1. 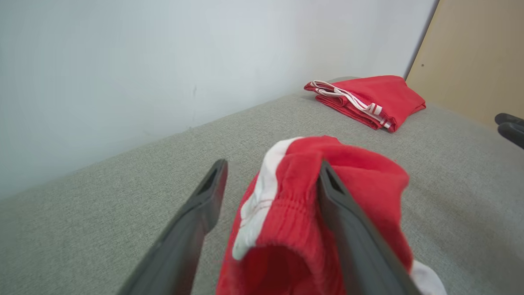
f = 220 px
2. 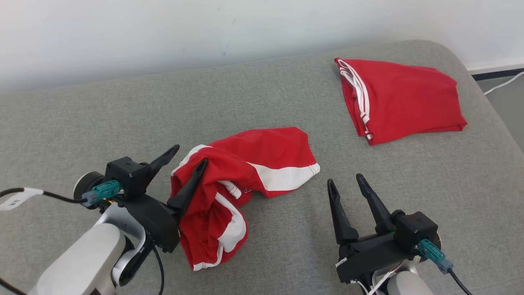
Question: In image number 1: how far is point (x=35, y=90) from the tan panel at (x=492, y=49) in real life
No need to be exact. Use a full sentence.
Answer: Between the tan panel at (x=492, y=49) and point (x=35, y=90), the distance is 152 cm.

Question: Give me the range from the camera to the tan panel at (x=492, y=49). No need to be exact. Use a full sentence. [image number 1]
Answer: The photo places the tan panel at (x=492, y=49) at a depth of 87 cm.

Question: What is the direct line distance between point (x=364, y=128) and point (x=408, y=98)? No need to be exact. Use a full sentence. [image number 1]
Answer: The distance of point (x=364, y=128) from point (x=408, y=98) is about 13 cm.

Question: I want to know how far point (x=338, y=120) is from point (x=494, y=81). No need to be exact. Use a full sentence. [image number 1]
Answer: The distance from point (x=338, y=120) to point (x=494, y=81) is 106 cm.

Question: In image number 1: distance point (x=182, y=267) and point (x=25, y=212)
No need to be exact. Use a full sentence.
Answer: The distance of point (x=182, y=267) from point (x=25, y=212) is about 27 cm.

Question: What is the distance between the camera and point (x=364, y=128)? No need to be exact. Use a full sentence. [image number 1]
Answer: From where the picture was taken, point (x=364, y=128) is about 39 cm away.

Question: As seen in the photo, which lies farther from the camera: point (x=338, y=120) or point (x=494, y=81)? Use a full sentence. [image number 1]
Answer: When point (x=338, y=120) and point (x=494, y=81) are compared by camera distance, the farther is point (x=494, y=81).

